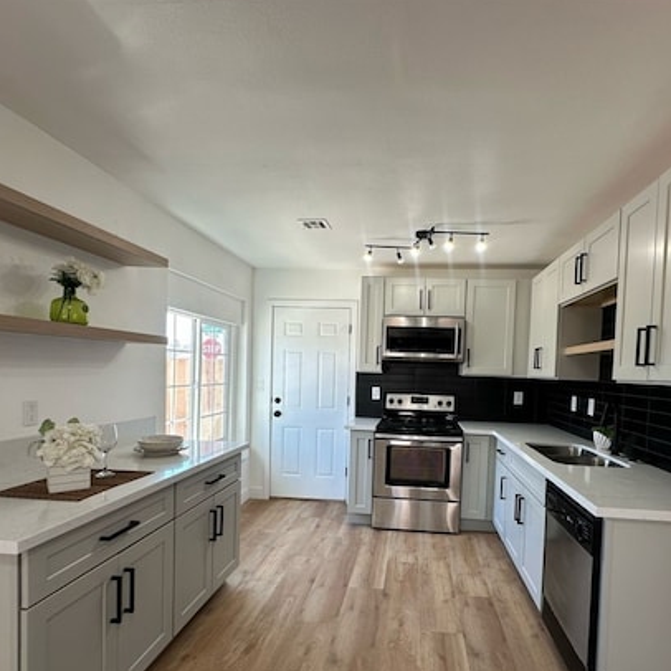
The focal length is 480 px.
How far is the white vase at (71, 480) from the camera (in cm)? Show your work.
Edges: (46, 481), (91, 477)
True size: about 16.4 cm
Apparent size = sqrt((91 - 46)^2 + (481 - 477)^2) = 45 px
Distance from the camera = focal length * true size / apparent size = 480 * 16.4 / 45 = 174.9 cm
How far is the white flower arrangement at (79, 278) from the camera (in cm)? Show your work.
Edges: (51, 272), (102, 280)
True size: about 23.0 cm
Apparent size = sqrt((102 - 51)^2 + (280 - 272)^2) = 52 px
Distance from the camera = focal length * true size / apparent size = 480 * 23.0 / 52 = 212.3 cm
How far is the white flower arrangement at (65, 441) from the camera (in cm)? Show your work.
Edges: (34, 451), (104, 451)
True size: about 24.9 cm
Apparent size = 104 - 34 = 70 px
Distance from the camera = focal length * true size / apparent size = 480 * 24.9 / 70 = 170.7 cm
